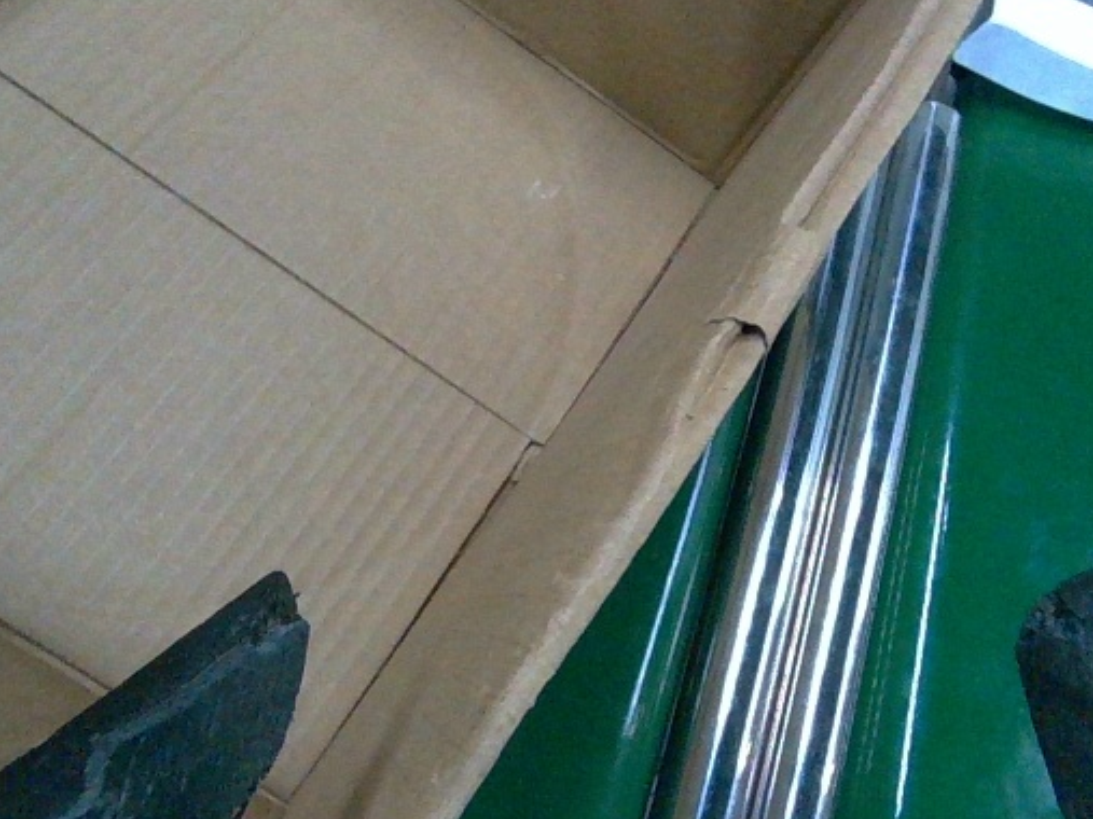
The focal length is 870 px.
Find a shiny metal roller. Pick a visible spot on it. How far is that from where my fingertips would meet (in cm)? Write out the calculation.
Where the fingertips would meet: pixel (659, 609), depth ≈ 10.1 cm
Shiny metal roller: pixel (828, 526), depth ≈ 37.1 cm
Forward = object depth - fingertip depth = 37.1 - 10.1 = 27.0 cm
Right of the fingertips ≈ 9.7 cm
Down from the fingertips ≈ 2.6 cm
Distance = √(forward² + right² + down²) = √(27.0² + 9.7² + 2.6²) = 28.8 cm
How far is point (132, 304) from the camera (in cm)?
30.4
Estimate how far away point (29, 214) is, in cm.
30.4
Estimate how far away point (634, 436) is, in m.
0.153
